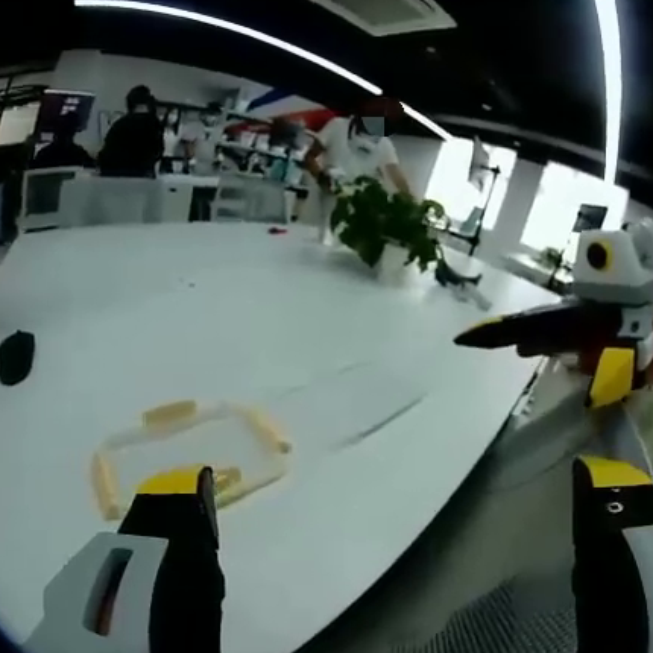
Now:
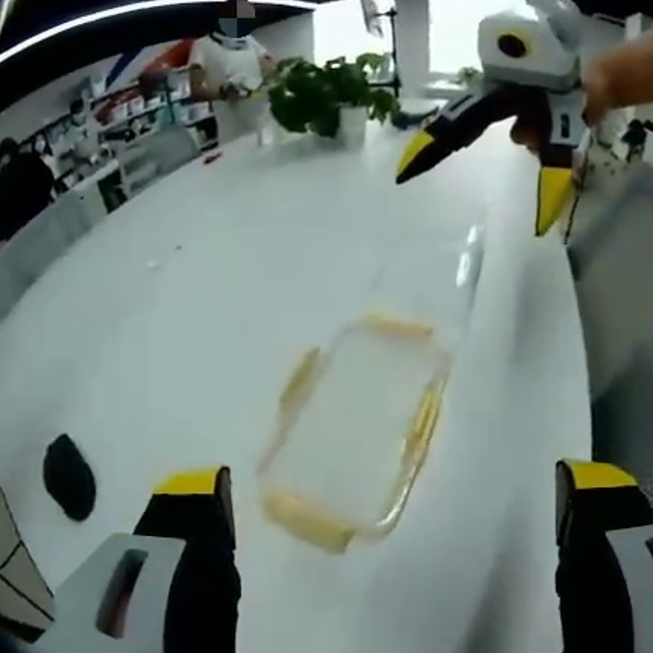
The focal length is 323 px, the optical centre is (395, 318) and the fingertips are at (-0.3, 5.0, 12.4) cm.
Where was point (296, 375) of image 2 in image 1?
[167, 408]
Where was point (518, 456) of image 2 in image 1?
[264, 574]
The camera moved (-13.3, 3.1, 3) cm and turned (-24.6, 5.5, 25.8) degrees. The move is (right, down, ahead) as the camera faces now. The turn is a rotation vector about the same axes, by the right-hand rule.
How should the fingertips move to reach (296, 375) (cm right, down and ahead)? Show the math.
Match in image 1: (167, 408)
Lens distortion: too large to triangulate
Depth by eye ~ 23.4 cm
Right of the camera ~ -7.5 cm
Down from the camera ~ 4.3 cm
From the fingertips = (right, down, depth) - fingertips = (-7.5, 4.3, 23.4) - (-0.3, 5.0, 12.4) = (-7.2, -0.7, 11.0) cm
Is that point where the fingertips would close? no
